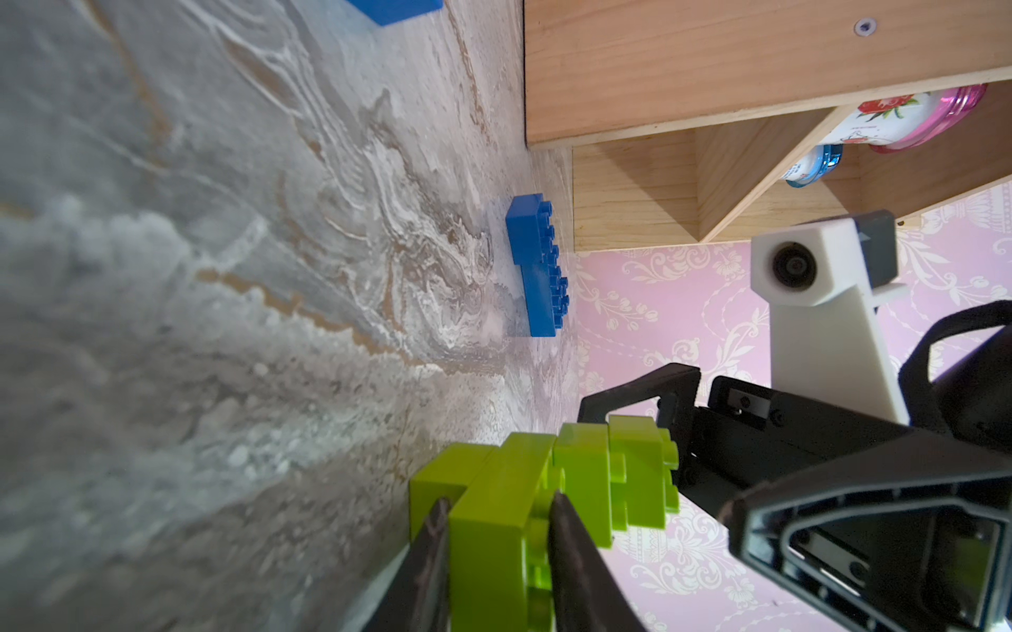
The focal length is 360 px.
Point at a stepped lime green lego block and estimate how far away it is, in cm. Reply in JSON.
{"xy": [448, 475], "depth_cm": 10.9}
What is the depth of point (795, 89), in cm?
22.0
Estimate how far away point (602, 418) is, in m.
0.18
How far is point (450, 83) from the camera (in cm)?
14.3
